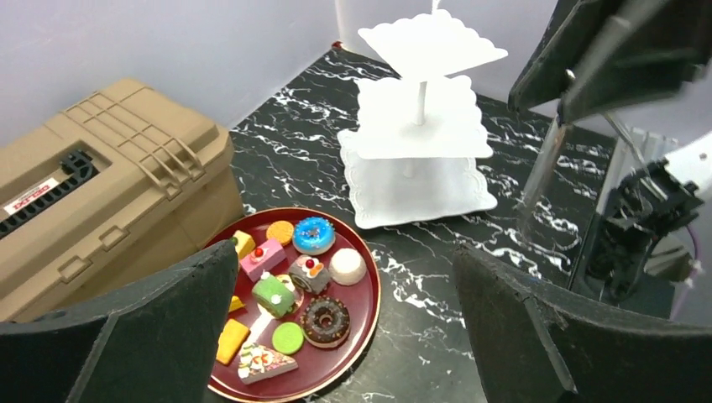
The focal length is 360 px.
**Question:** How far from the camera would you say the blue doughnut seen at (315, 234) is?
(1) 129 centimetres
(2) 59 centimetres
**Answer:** (2)

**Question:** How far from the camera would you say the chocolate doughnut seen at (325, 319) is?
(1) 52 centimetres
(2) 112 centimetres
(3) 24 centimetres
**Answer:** (1)

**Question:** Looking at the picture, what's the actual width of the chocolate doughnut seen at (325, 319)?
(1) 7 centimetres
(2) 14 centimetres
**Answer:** (1)

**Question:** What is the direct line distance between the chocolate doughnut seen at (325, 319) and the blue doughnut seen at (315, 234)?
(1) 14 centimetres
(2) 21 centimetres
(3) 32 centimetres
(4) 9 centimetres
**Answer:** (1)

